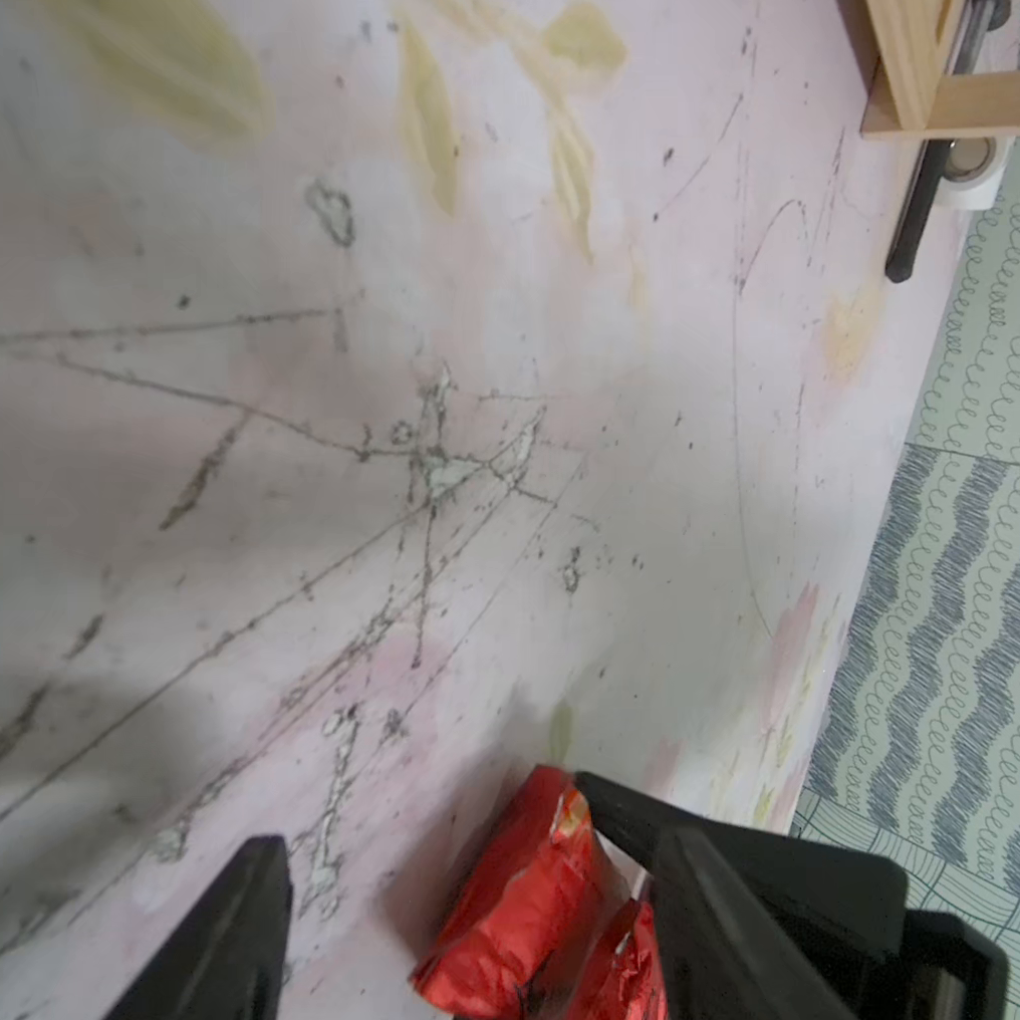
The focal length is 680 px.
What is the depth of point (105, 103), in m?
0.072
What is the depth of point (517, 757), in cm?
18.0
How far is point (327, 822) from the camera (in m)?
0.128
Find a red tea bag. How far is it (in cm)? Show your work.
Location: (534, 901)
Edges: (471, 873), (592, 940)
Span in pixels = √((592 − 471)² + (940 − 873)²) = 138 px
Real span ≈ 3.3 cm
Distance = focal length × real span / span in pixels = 680 × 3.3 / 138 = 16.3 cm
